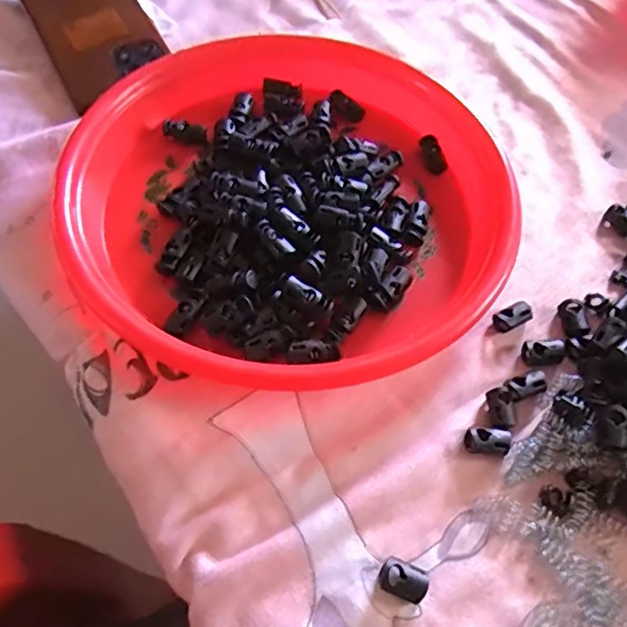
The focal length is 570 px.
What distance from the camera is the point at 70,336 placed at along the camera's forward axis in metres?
0.291

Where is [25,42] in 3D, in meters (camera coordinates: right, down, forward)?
(-0.202, -0.191, 0.403)

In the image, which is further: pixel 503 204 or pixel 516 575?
pixel 503 204

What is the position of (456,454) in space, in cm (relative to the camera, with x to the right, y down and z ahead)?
(6.9, 6.8, 27.5)

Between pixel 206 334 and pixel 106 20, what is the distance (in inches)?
10.15

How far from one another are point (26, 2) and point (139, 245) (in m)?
0.228

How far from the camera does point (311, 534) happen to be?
25.0 cm

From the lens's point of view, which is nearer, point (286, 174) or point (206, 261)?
point (206, 261)

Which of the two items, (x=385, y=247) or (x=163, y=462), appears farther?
(x=385, y=247)

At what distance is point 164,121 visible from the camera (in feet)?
1.194

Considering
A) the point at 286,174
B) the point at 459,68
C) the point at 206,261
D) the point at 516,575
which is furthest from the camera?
the point at 459,68

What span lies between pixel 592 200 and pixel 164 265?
0.888 feet

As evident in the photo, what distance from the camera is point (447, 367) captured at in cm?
29.8

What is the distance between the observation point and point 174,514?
25.0 centimetres

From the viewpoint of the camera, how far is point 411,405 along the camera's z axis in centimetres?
28.6

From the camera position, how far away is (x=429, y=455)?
0.885ft

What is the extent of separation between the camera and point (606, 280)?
33.6 centimetres

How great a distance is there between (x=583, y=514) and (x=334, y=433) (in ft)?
0.387

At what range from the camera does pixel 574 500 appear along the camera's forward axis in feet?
0.861

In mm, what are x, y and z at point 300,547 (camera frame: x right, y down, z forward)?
(-6, 101, 248)

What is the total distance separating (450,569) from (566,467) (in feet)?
0.242

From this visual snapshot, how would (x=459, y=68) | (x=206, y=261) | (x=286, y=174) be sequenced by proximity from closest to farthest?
(x=206, y=261)
(x=286, y=174)
(x=459, y=68)

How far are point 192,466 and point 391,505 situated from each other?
0.092 m
